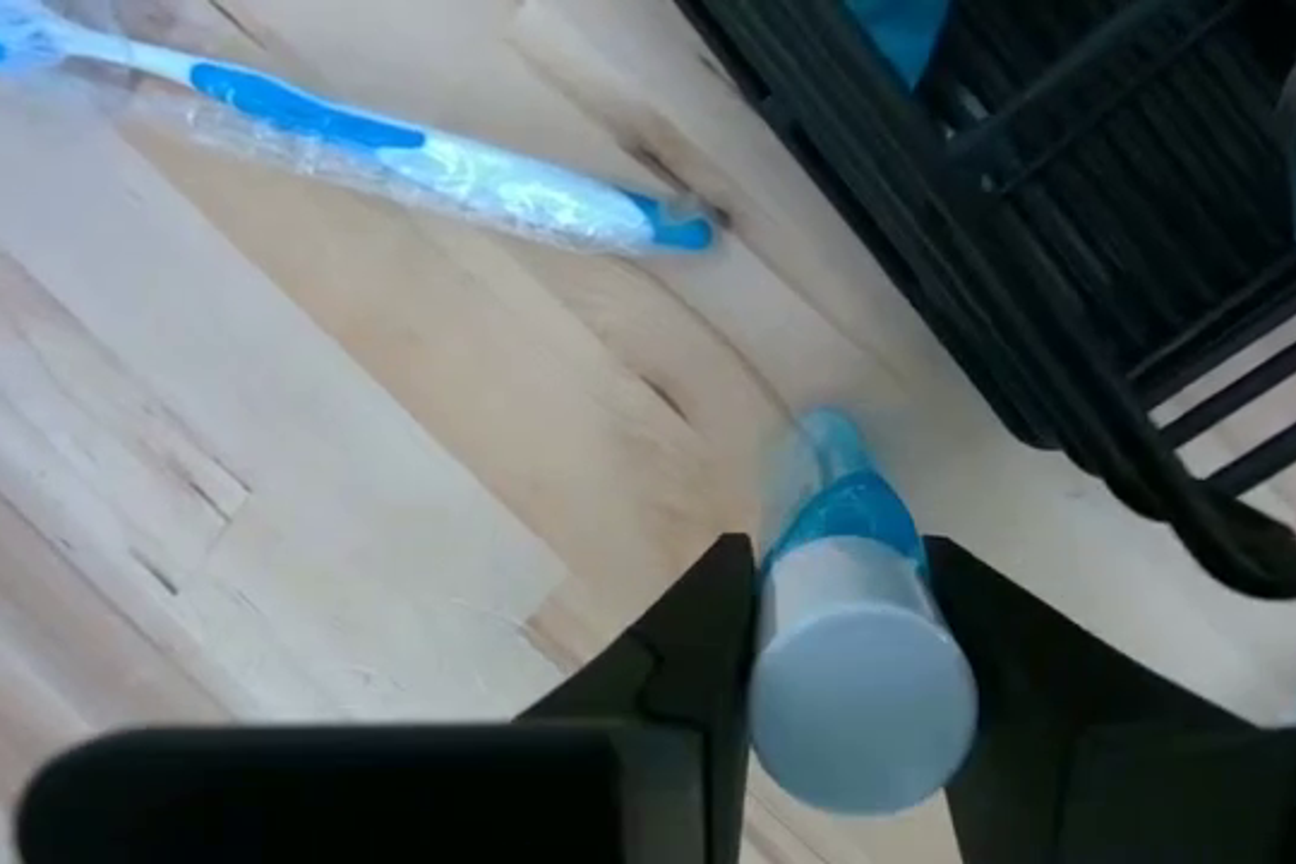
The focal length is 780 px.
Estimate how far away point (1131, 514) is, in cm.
15.2
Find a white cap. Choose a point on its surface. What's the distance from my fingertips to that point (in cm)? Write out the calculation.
Where the fingertips would meet: pixel (837, 566), depth: about 10.9 cm
White cap: pixel (850, 630), depth: about 7.0 cm
Forward = object depth - fingertip depth = 7.0 - 10.9 = -3.9 cm
Right of the fingertips: about -0.3 cm
Down from the fingertips: about -0.1 cm
Straight-line distance = sqrt(forward^2 + right^2 + down^2) = sqrt((-3.9)^2 + (-0.3)^2 + (-0.1)^2) = 3.9 cm
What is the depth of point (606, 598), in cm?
17.5
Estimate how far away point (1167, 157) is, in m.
0.132
